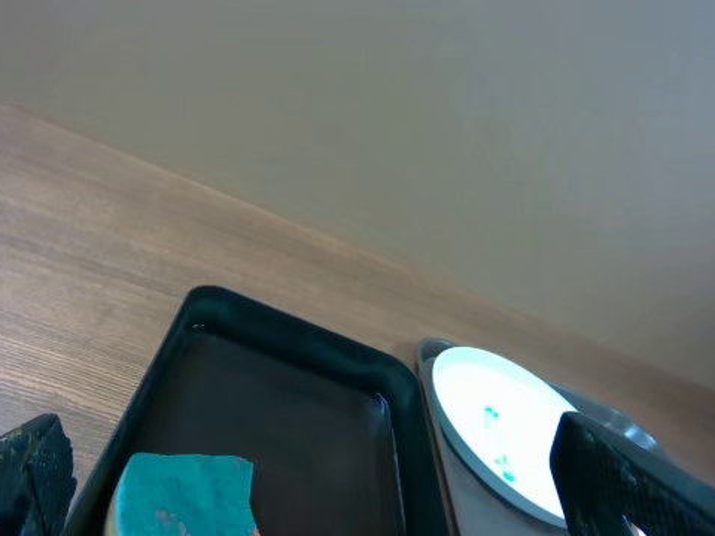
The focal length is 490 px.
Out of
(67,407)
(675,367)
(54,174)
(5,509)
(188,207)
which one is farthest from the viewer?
(675,367)

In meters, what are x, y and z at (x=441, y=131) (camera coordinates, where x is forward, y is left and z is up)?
(0.581, -0.097, 0.161)

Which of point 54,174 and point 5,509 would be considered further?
point 54,174

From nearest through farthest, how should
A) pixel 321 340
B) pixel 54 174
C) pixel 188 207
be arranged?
1. pixel 321 340
2. pixel 54 174
3. pixel 188 207

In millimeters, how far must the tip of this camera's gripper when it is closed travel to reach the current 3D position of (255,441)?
229

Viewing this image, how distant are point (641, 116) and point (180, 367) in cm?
57.4

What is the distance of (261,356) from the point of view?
37.1cm

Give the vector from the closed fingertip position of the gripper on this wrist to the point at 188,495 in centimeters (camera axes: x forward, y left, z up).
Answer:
(12.7, 7.0, -7.4)

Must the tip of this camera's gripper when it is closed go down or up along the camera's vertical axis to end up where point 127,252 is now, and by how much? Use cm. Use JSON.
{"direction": "up", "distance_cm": 4.8}

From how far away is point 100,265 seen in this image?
0.374 meters

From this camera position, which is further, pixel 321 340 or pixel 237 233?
pixel 237 233

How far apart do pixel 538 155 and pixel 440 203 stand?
127mm

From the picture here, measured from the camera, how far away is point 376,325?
502 millimetres

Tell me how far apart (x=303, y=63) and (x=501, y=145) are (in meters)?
0.252

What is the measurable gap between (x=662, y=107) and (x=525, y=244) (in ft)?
0.704

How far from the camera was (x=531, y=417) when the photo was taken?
0.482 meters

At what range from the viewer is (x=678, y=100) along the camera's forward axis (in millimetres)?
581

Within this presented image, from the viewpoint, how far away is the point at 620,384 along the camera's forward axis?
0.669 metres

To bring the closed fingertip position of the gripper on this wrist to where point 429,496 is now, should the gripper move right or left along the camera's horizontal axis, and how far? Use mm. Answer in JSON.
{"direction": "right", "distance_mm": 56}

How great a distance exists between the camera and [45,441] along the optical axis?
0.271 feet

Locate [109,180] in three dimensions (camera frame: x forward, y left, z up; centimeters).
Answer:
(49.1, 26.5, 9.3)

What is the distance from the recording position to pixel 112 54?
1.668 ft

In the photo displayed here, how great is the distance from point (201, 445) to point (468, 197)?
46.0 centimetres

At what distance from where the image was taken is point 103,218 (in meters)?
0.430

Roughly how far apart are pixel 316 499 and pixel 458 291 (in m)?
0.436

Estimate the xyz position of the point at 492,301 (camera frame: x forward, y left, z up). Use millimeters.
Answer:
(707, -189, -48)
